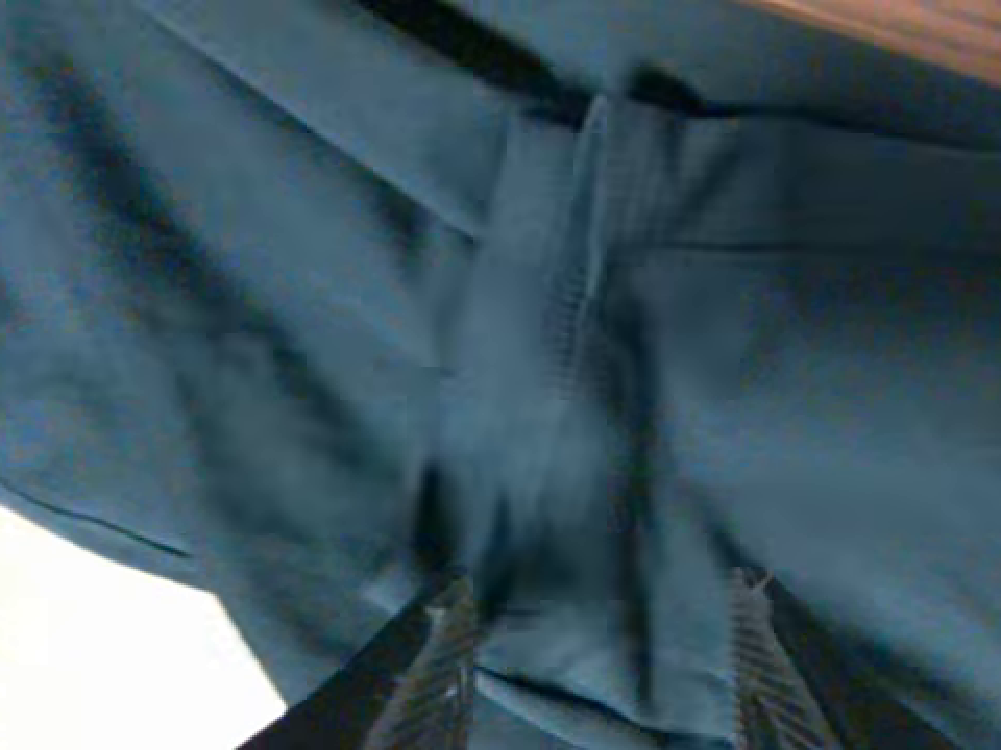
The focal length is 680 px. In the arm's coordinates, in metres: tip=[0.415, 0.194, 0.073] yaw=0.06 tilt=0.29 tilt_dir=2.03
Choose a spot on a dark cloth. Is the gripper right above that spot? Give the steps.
Dark cloth: at (564, 376)
Where the gripper would land: (636, 471)
Offset right in the picture: about -0.018 m
Offset up in the picture: about 0.023 m
Picture right, in the arm's axes = (cos(yaw), sin(yaw)) = (cos(0.06), sin(0.06)) = (0.998, 0.060)
Picture up, in the arm's axes = (-sin(yaw), cos(yaw)) = (-0.060, 0.998)
Move = offset right * picture right + offset up * picture up = -0.018 * (0.998, 0.060) + 0.023 * (-0.060, 0.998) = (-0.019, 0.022) m
Goal = tip + move = (0.415, 0.194) + (-0.019, 0.022) = (0.396, 0.216) m
Length of the move = sqrt((-0.019)^2 + 0.022^2) = 0.029 m
Lined up (within 0.02 m)? 0.029 >= 0.02, so no
